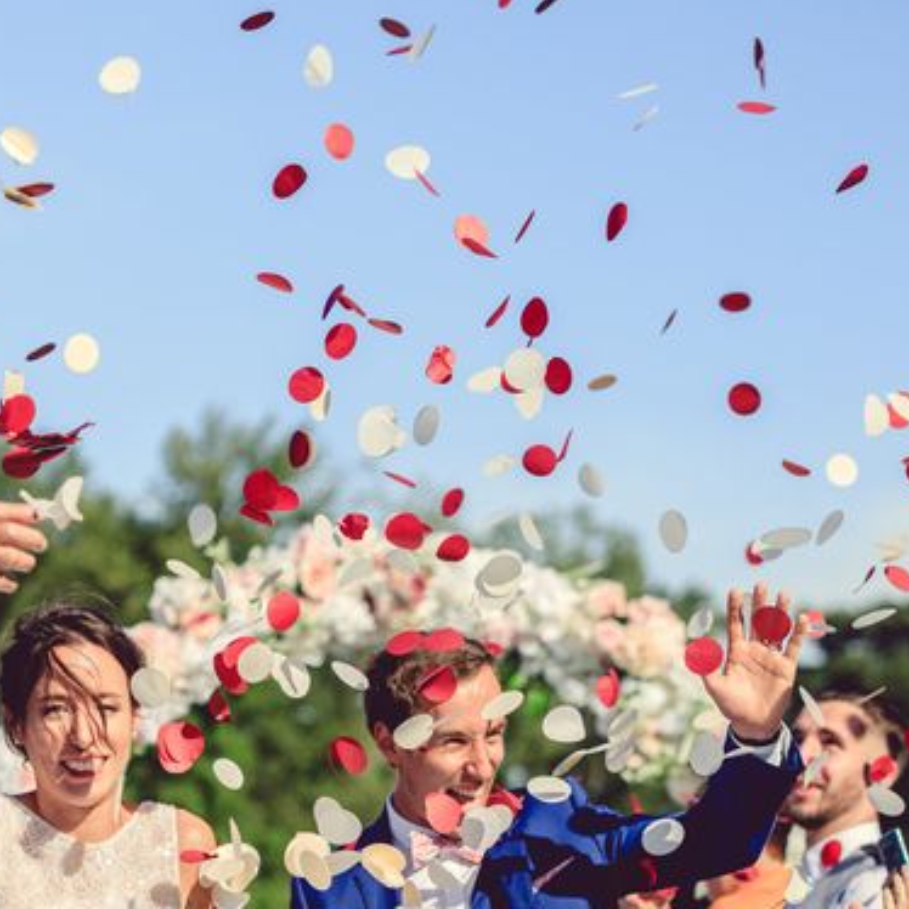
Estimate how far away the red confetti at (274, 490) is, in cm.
533.6
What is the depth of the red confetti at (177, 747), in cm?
542.6
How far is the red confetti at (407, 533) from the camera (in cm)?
540.6
